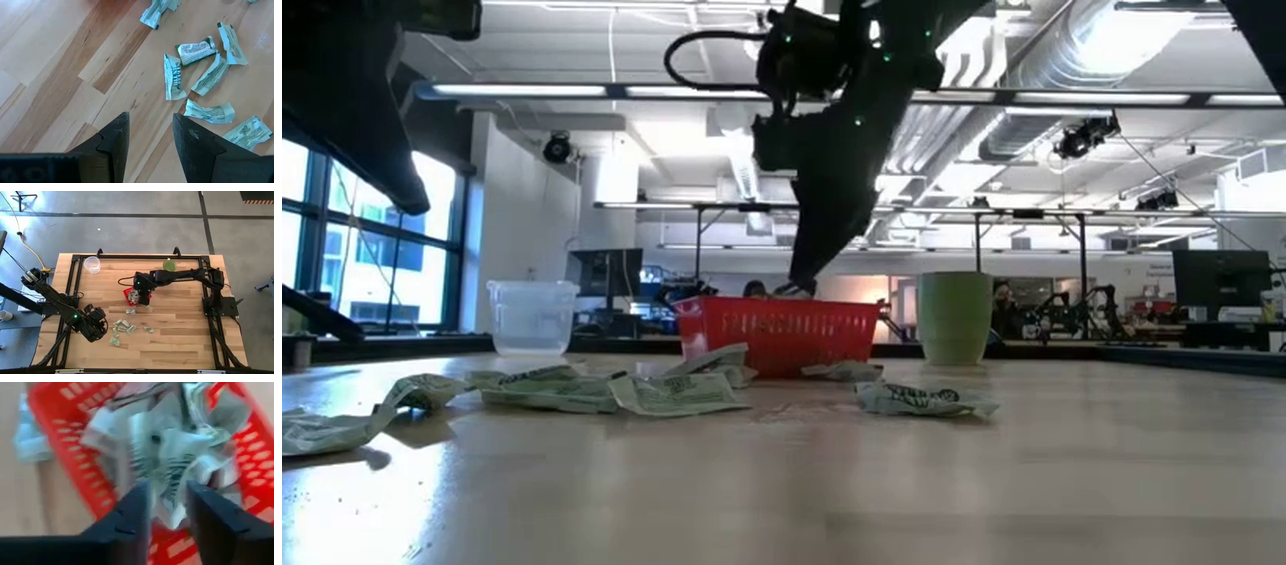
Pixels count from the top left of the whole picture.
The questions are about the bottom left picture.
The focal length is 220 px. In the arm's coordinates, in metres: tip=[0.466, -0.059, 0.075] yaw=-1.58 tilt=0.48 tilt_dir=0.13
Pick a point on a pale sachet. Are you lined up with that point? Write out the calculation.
Pale sachet: pixel (167, 510)
Spot straight below the gripper: (170, 485)
Error right in the picture ≈ -0.002 m
Error up in the picture ≈ -0.014 m
Picture right, in the arm's axes = (cos(yaw), sin(yaw)) = (cos(-1.58), sin(-1.58)) = (-0.009, -1.000)
Picture up, in the arm's axes = (-sin(yaw), cos(yaw)) = (1.000, -0.009)
Move = error right × picture right + error up × picture up = -0.002 × (-0.009, -1.000) + (-0.014) × (1.000, -0.009) = (-0.014, 0.002) m
Target = tip + move = (0.466, -0.059) + (-0.014, 0.002) = (0.452, -0.057) m
Length of the move = √((-0.014)² + 0.002²) = 0.014 m
Lined up (within 0.02 m)? 0.014 < 0.02, so yes
